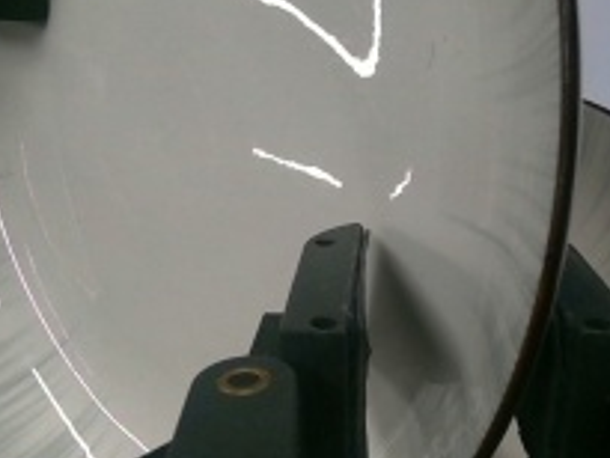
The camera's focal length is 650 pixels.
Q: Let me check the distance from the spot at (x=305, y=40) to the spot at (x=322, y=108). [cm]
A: 1.3
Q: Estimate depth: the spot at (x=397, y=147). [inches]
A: 4.5
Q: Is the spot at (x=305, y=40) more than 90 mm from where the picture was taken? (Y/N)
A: Y
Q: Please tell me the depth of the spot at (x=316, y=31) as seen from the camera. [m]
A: 0.126
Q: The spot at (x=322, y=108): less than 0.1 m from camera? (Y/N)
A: N
